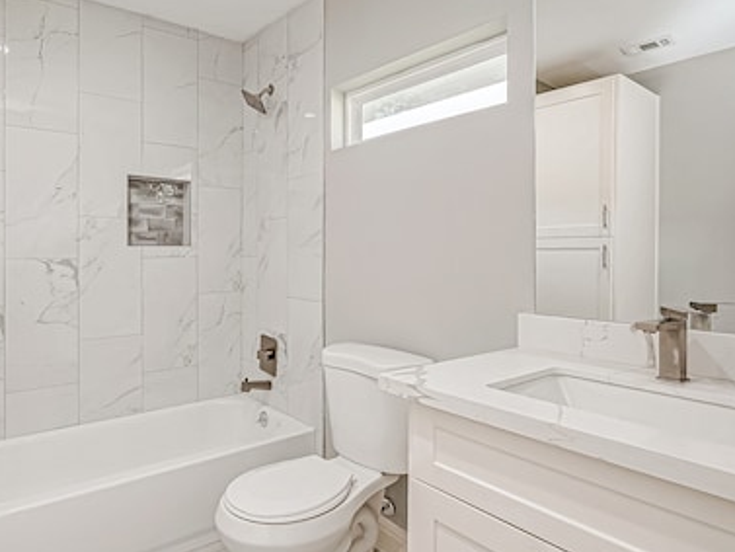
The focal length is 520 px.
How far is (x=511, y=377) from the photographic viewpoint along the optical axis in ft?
4.25

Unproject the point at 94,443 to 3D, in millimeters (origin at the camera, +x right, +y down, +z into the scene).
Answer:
(-1330, 807, 2422)

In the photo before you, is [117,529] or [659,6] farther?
[117,529]

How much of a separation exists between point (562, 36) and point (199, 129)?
1967 millimetres

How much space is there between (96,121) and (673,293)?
8.15ft

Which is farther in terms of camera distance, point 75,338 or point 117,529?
point 75,338

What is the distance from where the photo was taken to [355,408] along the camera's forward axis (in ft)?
6.17

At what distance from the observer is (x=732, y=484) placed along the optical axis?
757 mm

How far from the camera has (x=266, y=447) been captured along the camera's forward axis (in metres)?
2.33

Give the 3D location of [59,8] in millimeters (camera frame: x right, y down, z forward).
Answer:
(-1475, -1275, 2277)

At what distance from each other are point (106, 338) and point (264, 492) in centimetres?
134

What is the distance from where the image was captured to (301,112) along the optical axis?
253 centimetres

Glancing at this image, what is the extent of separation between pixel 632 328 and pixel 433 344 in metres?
0.72

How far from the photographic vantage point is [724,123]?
1.28m

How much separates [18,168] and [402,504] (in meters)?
2.22

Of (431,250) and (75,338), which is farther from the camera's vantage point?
(75,338)

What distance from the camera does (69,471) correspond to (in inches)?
92.1

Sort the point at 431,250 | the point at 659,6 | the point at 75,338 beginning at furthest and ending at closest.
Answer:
the point at 75,338 → the point at 431,250 → the point at 659,6

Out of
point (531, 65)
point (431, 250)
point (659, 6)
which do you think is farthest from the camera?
point (431, 250)

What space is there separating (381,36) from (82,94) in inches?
58.0

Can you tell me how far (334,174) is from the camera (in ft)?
7.71

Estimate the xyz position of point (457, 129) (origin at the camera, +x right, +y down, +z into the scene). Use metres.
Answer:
(0.30, -0.52, 1.83)

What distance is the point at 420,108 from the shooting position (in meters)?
2.12
